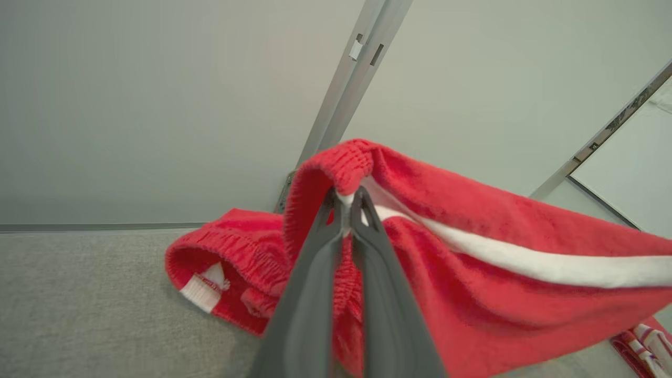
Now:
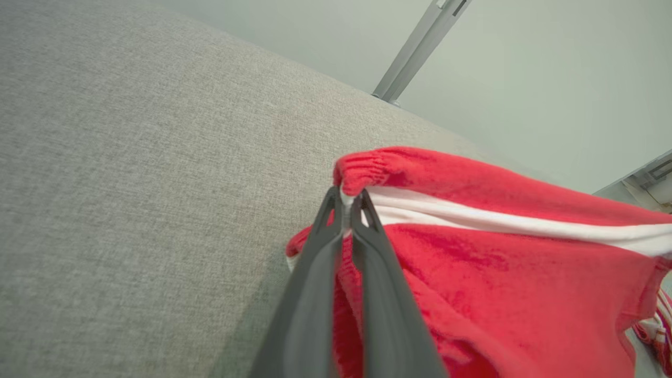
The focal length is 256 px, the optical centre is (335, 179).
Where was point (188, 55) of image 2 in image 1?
out of view
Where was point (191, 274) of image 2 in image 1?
out of view
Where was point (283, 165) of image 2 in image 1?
out of view
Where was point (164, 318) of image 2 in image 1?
out of view
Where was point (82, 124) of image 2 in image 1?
out of view
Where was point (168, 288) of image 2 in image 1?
out of view
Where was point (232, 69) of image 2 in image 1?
out of view
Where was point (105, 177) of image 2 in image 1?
out of view
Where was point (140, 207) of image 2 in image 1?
out of view
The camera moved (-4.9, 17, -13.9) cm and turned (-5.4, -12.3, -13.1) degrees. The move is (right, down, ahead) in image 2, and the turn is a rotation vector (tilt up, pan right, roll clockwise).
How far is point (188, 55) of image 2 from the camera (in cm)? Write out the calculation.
Same point in image 1: out of view, so can't triangulate
Depth by eye ≈ 21.3 cm
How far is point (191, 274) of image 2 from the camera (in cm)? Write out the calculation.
Same point in image 1: out of view, so can't triangulate
Depth by eye ≈ 11.7 cm
